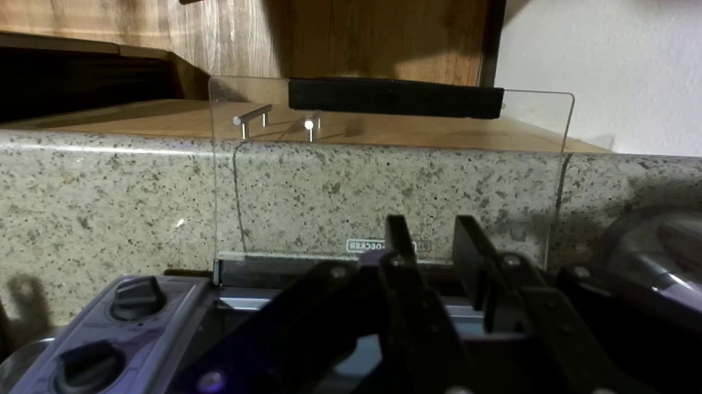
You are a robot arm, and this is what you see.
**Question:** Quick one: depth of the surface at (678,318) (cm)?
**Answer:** It's about 10 centimetres away.

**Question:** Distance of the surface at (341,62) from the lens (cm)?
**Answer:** 117 centimetres or so.

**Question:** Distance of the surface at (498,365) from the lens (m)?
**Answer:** Depth: 0.09 metres.

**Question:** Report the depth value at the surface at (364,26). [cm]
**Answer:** 114 centimetres, roughly.

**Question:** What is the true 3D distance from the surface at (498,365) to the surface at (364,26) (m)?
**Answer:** My estimate is 1.17 metres.

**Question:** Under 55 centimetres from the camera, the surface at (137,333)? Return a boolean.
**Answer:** true

